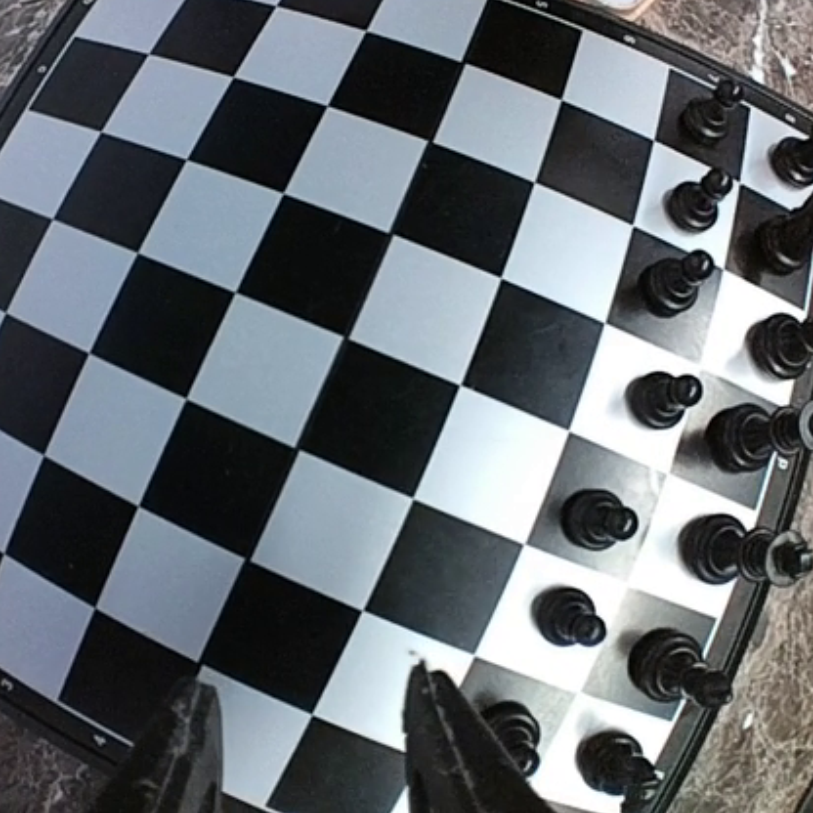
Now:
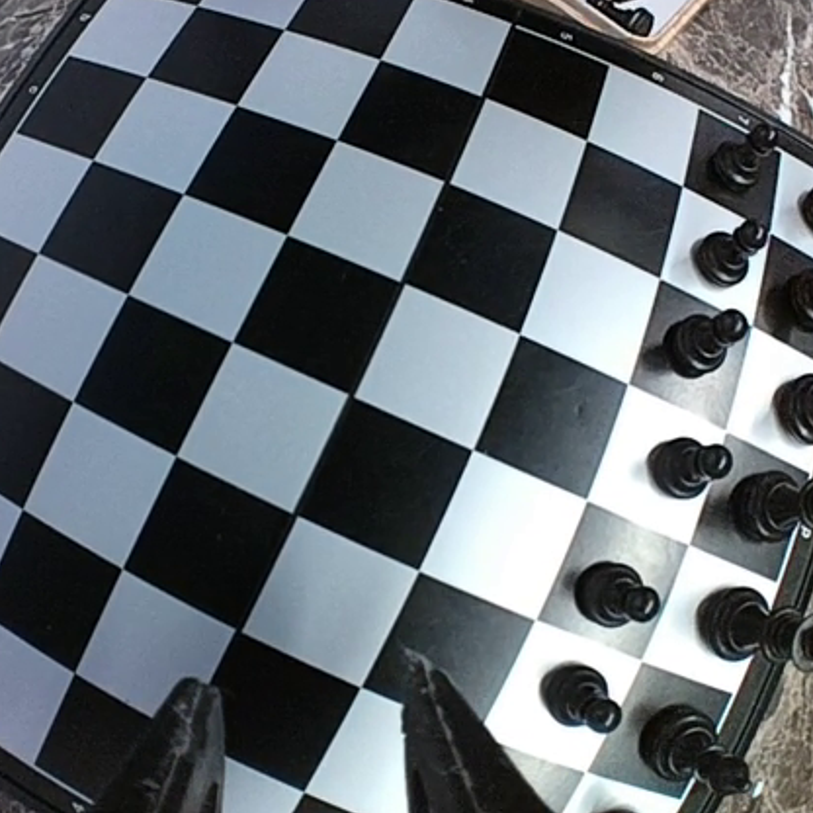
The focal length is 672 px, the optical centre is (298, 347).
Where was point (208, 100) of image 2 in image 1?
[206, 73]
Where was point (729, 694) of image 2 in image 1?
[714, 619]
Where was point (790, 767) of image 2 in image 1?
[778, 699]
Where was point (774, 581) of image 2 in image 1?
[753, 509]
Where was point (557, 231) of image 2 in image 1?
[535, 184]
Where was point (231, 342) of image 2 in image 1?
[234, 293]
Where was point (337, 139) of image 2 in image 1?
[327, 105]
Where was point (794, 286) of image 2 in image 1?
[764, 231]
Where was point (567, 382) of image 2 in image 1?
[547, 321]
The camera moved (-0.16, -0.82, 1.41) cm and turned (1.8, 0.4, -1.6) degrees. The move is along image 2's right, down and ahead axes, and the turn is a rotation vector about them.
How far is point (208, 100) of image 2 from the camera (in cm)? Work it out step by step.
Same point in image 1: (206, 73)
Lens distortion: too large to triangulate
Estimated depth ≈ 18.6 cm
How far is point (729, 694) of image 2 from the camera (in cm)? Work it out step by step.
Same point in image 1: (714, 619)
Lens distortion: too large to triangulate
Estimated depth ≈ 13.4 cm
